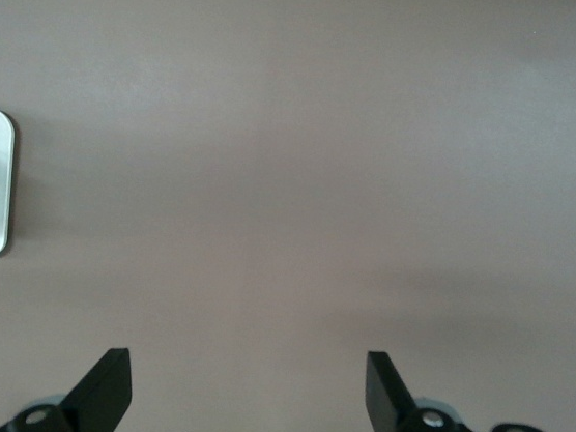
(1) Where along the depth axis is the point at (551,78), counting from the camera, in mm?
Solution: 555 mm
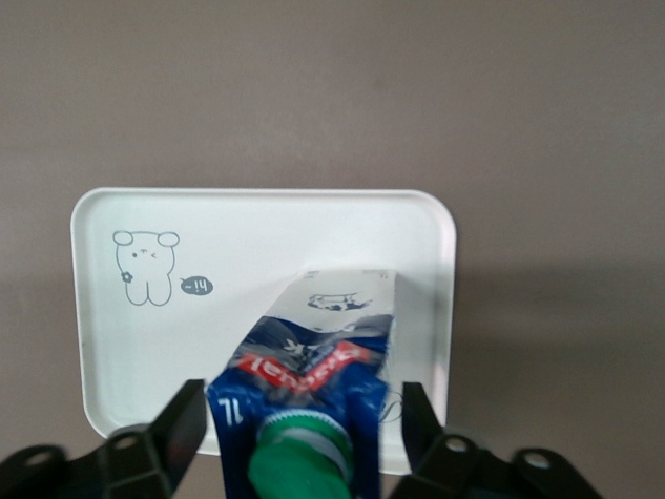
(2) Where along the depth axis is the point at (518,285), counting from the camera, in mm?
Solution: 298 mm
